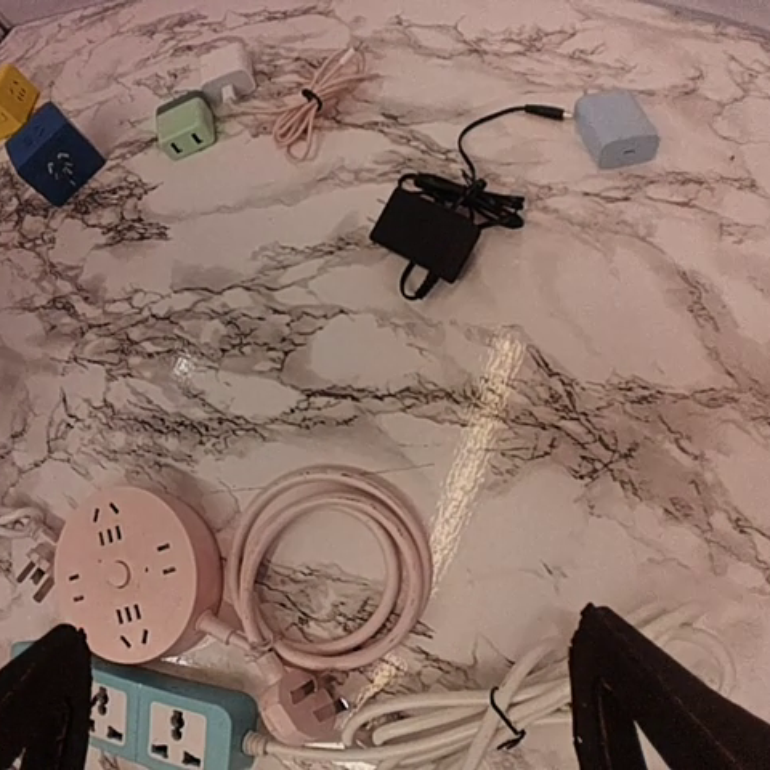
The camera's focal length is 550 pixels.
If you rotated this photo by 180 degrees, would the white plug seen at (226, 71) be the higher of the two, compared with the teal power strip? no
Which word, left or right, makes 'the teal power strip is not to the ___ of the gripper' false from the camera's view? left
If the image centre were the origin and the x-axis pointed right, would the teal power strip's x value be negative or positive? negative
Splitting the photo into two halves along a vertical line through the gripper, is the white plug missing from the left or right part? right
